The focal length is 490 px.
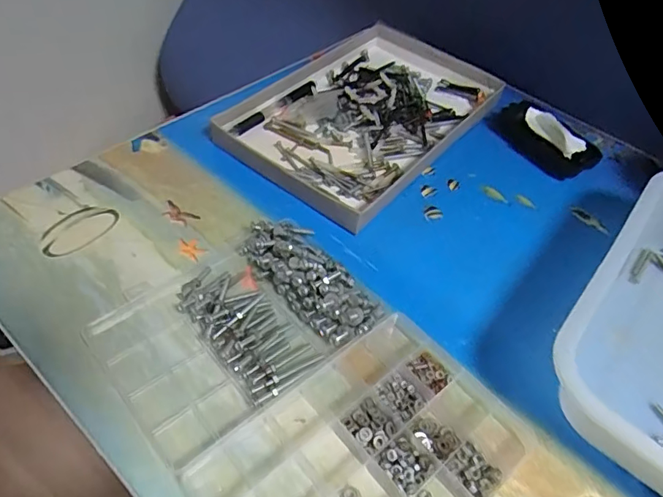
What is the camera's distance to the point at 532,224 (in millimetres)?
473

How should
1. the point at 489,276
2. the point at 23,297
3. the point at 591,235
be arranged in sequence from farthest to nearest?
the point at 591,235 → the point at 489,276 → the point at 23,297

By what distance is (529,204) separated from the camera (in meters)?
0.49

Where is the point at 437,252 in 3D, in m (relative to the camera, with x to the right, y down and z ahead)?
(0.096, 0.004, 0.443)

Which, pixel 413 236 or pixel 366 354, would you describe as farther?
pixel 413 236

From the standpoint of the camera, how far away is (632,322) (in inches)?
15.46

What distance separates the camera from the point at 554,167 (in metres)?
0.51

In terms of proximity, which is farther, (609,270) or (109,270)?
(109,270)

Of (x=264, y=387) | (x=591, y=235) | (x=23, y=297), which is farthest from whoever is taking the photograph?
(x=591, y=235)

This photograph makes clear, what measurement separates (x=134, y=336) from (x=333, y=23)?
3.260ft

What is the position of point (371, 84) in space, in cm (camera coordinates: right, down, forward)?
(4.5, -18.4, 55.1)

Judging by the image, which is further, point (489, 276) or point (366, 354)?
point (489, 276)

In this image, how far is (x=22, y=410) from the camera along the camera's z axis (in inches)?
31.12

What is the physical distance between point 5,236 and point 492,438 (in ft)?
1.31

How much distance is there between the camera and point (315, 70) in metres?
0.56

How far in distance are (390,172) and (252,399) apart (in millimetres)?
261

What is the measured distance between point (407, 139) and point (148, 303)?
30.7 centimetres

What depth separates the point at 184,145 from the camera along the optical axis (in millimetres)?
493

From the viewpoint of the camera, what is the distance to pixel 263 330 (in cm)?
35.7

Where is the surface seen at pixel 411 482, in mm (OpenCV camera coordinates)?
(49, 142, 299)

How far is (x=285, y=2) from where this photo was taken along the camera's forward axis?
1.02m

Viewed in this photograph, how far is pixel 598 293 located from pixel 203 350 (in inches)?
10.99

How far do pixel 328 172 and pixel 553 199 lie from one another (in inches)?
9.00
